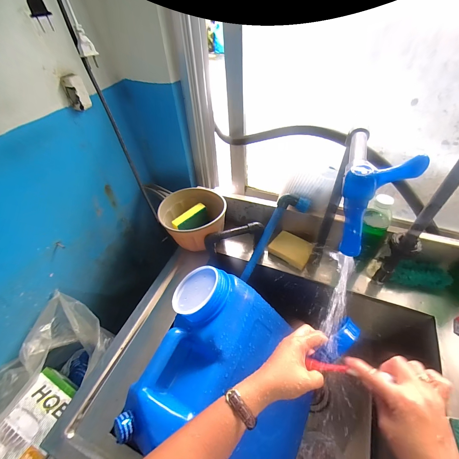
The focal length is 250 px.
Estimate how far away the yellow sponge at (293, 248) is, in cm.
64.2
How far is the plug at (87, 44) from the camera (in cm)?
36.4
